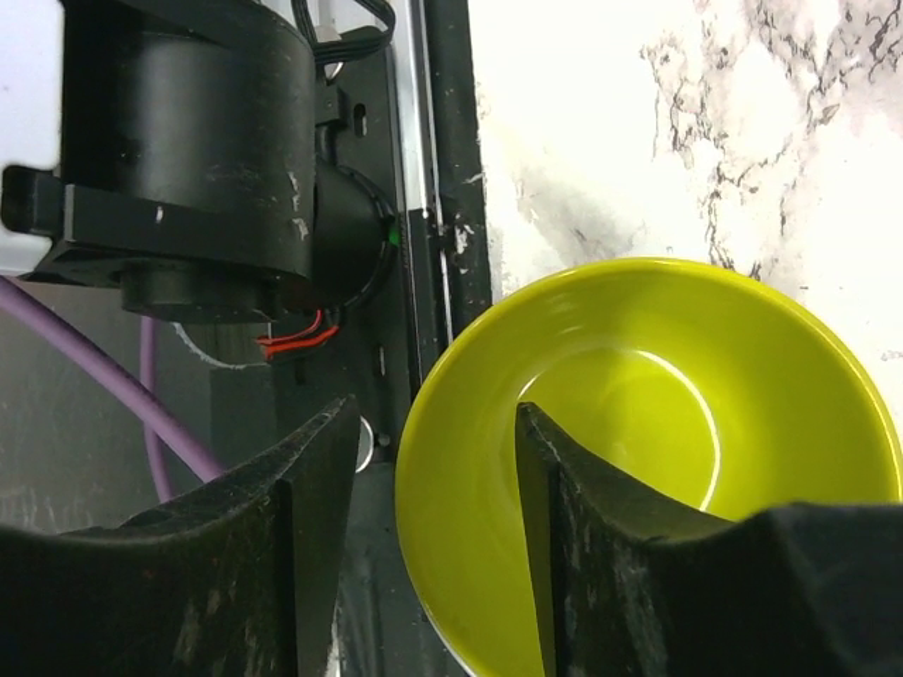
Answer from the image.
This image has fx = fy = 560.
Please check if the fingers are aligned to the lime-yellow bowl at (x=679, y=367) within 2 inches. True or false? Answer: false
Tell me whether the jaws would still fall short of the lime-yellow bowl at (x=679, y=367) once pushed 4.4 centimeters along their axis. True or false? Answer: false
